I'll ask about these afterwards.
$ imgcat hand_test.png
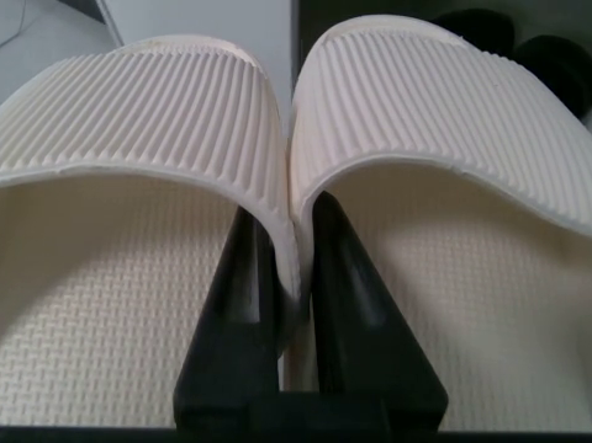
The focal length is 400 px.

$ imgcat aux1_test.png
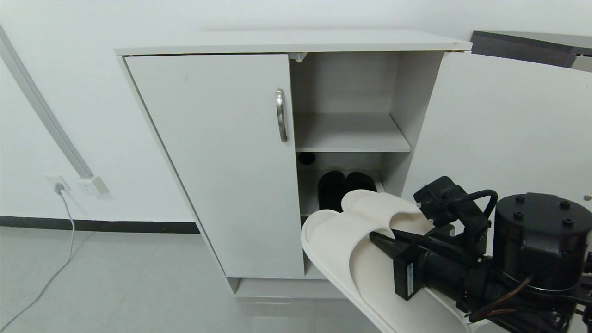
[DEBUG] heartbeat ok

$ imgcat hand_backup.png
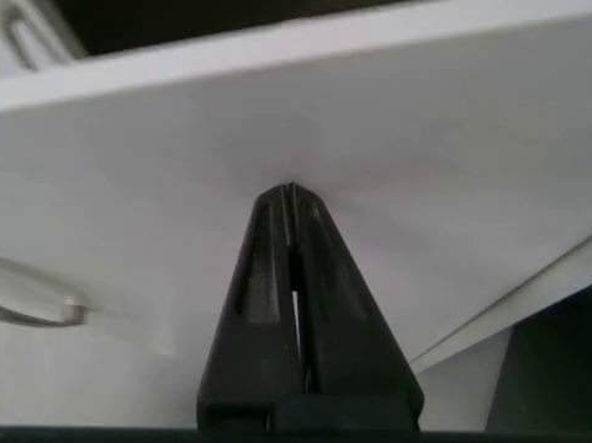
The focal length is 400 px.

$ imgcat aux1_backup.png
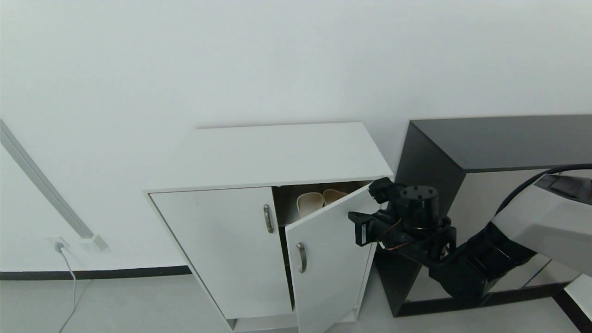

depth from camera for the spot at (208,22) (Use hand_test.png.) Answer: 39.8 cm
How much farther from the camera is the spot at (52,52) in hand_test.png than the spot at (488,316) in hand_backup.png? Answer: 78.8 cm
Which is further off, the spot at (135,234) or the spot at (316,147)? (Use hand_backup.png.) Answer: the spot at (135,234)
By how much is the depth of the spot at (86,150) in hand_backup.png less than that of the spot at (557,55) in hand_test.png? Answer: 34.8 cm
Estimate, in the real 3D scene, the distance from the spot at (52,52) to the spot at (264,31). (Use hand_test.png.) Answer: 103.2 cm
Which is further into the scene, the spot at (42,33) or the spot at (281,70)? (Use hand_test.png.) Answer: the spot at (42,33)
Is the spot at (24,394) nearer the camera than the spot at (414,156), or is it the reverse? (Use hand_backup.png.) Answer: the spot at (414,156)
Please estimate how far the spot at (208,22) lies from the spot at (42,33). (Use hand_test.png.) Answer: 105.2 cm
